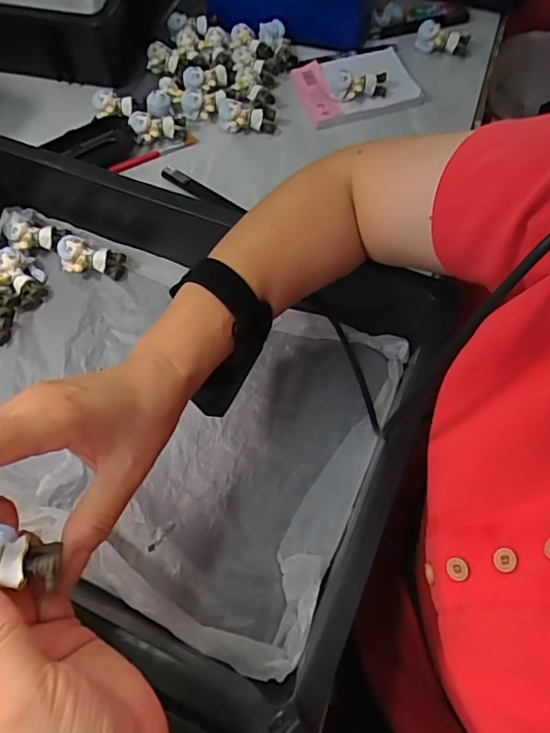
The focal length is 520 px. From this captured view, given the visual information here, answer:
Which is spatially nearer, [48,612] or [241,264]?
[48,612]

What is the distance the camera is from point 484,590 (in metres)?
0.258

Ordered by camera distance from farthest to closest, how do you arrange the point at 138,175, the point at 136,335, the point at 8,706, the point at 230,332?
the point at 138,175
the point at 136,335
the point at 230,332
the point at 8,706

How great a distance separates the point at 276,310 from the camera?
1.155ft

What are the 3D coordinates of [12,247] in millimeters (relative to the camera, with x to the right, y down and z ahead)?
(-248, -112, 490)

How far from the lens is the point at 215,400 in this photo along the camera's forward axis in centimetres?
36.3

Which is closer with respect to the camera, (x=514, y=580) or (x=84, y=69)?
(x=514, y=580)

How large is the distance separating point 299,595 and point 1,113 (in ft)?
1.983

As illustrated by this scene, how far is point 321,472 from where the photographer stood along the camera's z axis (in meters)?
0.402

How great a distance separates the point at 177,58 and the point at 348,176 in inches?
13.85

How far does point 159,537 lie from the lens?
0.373m

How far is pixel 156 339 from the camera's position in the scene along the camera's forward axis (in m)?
0.311

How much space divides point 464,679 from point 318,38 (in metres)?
0.601

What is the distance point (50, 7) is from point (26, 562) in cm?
54.0

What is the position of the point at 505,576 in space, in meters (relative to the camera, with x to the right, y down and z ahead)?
(0.112, 0.102, 0.252)

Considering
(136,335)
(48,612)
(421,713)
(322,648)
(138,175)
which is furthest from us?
(138,175)

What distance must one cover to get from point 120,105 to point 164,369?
1.301 feet

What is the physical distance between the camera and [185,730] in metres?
0.261

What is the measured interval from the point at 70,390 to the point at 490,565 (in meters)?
0.225

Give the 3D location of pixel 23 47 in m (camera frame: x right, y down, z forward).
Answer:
(-0.267, -0.340, 0.549)

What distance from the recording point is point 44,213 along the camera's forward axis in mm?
509

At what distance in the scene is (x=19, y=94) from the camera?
59.3 cm

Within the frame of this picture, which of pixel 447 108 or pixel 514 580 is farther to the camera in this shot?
pixel 447 108
